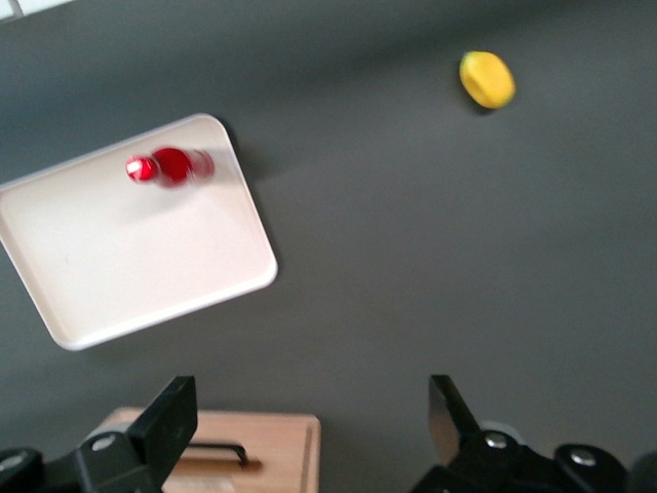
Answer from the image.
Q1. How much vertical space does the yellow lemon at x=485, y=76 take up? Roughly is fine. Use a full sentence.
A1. In this pose, the height of the yellow lemon at x=485, y=76 is 37mm.

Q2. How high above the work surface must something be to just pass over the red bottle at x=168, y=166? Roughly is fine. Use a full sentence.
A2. Measured up from the work surface, the highest point of the red bottle at x=168, y=166 is at 176mm.

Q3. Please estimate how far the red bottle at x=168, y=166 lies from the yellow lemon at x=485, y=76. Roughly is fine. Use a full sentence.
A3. From the red bottle at x=168, y=166 to the yellow lemon at x=485, y=76 it is 422mm.

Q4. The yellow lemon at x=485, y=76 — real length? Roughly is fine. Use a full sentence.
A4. A ruler laid along the yellow lemon at x=485, y=76 would read about 88mm.

